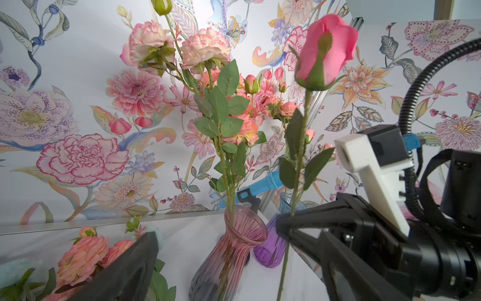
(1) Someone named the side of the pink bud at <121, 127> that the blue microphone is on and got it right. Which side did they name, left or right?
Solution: right
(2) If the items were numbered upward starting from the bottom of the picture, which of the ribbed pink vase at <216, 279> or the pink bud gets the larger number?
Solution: the pink bud
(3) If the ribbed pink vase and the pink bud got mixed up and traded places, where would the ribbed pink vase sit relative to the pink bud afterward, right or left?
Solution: left
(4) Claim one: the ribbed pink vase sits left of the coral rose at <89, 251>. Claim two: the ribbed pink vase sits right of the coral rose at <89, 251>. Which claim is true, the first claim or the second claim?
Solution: the second claim
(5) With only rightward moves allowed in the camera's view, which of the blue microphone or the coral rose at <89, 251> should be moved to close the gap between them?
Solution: the coral rose
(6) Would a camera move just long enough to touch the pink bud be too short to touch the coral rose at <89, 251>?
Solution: no
